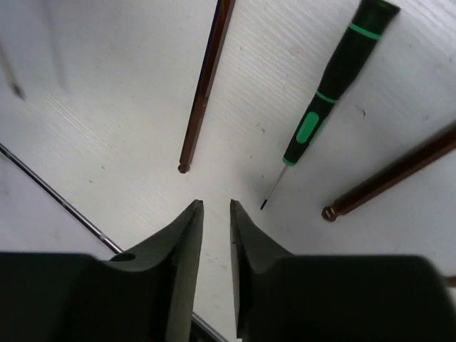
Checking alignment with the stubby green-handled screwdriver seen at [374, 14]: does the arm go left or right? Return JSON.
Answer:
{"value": "right"}
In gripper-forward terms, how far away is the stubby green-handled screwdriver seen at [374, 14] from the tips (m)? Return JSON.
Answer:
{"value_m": 0.051}
